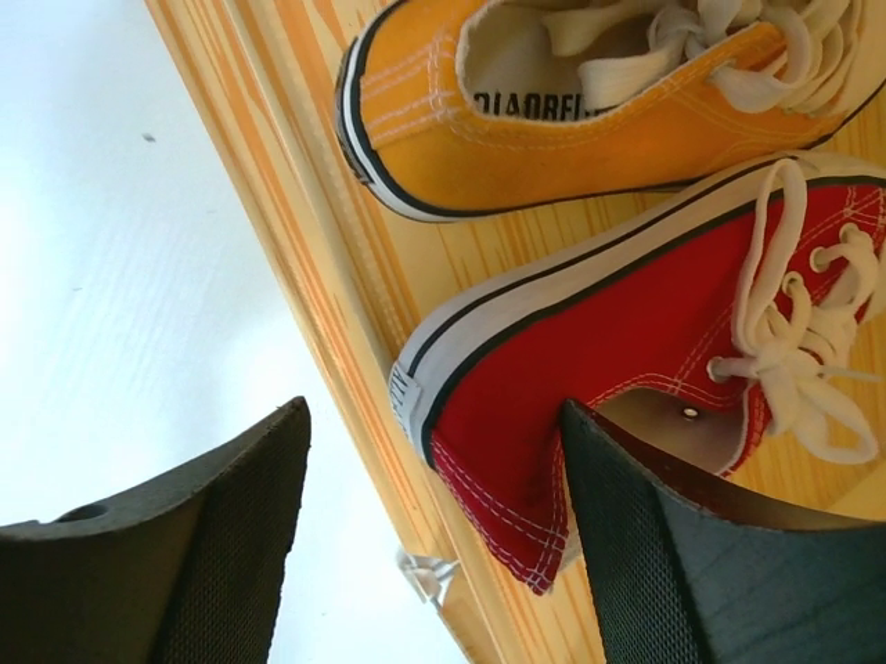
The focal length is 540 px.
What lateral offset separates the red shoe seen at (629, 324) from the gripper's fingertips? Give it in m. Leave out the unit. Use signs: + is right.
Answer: 0.054
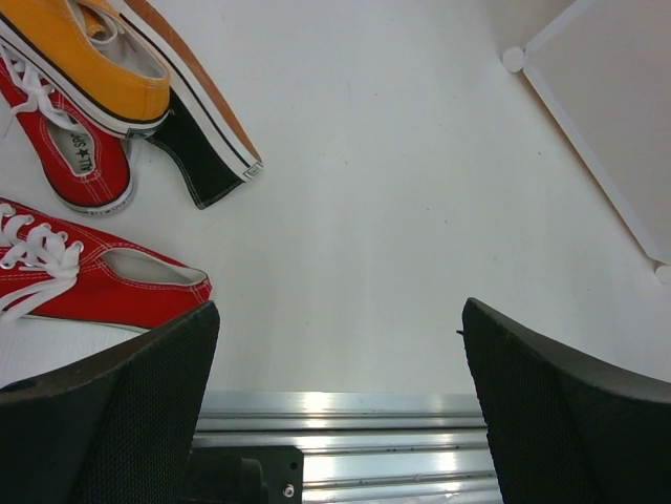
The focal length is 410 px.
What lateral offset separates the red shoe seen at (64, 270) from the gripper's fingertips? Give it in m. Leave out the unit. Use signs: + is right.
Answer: -0.210
